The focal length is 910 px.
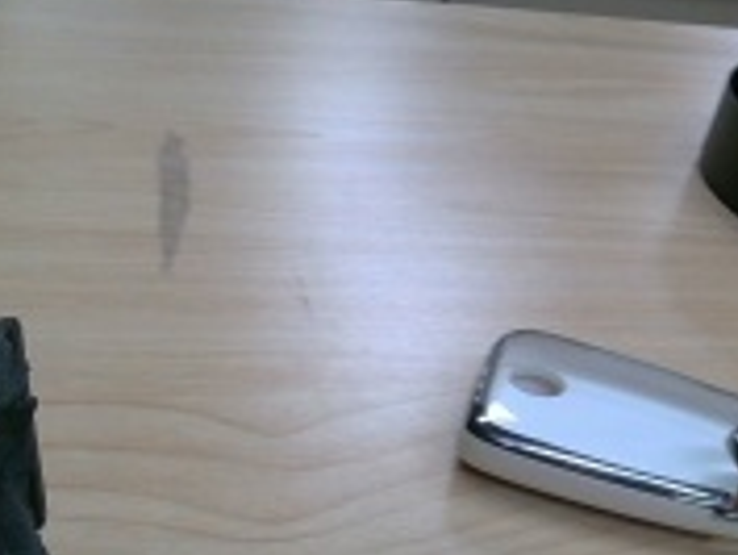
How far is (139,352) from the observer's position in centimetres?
20.9

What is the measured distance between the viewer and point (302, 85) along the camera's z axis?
0.371 meters

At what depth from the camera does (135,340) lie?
0.213 metres

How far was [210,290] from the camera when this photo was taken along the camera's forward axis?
23.5 cm

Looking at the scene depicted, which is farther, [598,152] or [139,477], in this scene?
[598,152]

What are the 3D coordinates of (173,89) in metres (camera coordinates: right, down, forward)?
(-0.074, -0.070, 0.348)

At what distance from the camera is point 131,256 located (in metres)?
0.244

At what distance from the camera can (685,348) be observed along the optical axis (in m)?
0.240

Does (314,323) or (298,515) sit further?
(314,323)

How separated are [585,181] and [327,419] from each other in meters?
0.170

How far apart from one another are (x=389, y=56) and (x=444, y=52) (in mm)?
30

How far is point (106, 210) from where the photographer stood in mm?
264

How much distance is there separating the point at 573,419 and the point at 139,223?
0.137 meters

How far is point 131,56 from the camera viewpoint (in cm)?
37.4

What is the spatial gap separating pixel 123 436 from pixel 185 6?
0.998 feet

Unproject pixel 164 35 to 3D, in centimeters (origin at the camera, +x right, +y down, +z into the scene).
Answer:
(-8.8, -10.3, 39.9)

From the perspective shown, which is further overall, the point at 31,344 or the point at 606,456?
the point at 31,344
